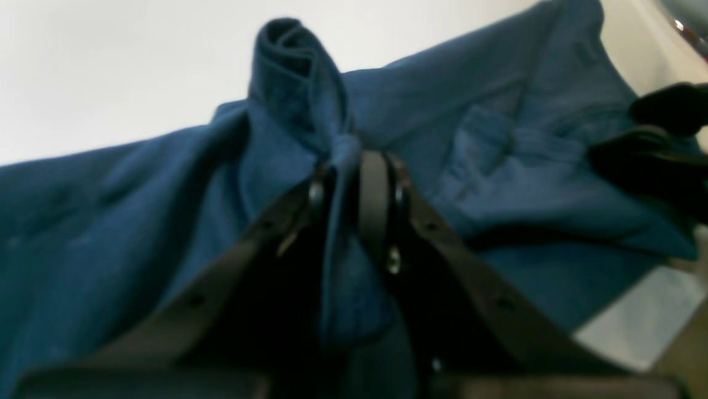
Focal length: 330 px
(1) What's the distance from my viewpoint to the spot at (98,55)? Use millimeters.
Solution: around 189 millimeters
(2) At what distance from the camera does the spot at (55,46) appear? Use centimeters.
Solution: around 18.4 centimeters
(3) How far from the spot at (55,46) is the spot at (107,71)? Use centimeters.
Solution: around 3.1 centimeters
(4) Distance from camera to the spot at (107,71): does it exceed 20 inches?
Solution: no
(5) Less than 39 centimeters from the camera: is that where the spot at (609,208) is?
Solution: yes
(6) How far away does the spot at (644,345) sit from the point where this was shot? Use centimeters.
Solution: around 21.7 centimeters
